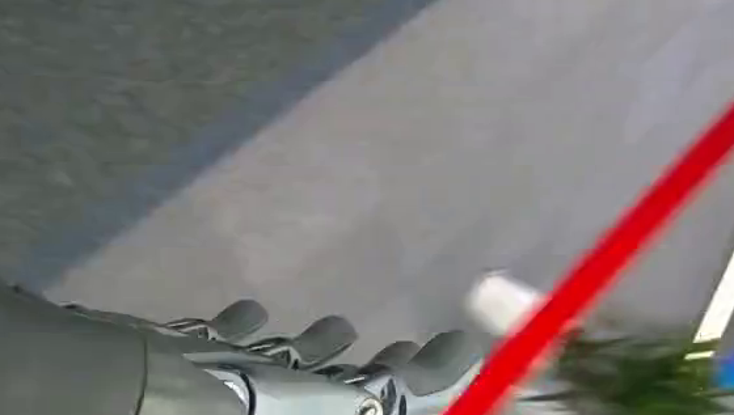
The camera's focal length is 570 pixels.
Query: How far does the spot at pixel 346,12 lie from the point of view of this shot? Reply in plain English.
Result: It's 129.9 cm away.
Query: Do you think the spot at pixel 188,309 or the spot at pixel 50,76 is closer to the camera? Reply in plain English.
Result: The spot at pixel 50,76 is closer to the camera.
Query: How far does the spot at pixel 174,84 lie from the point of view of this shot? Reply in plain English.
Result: Somewhere near 106.0 cm.
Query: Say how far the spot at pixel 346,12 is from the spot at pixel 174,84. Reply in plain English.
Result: My estimate is 45.1 cm.
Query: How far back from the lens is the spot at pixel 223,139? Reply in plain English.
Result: The camera is 119.0 cm from the spot at pixel 223,139.
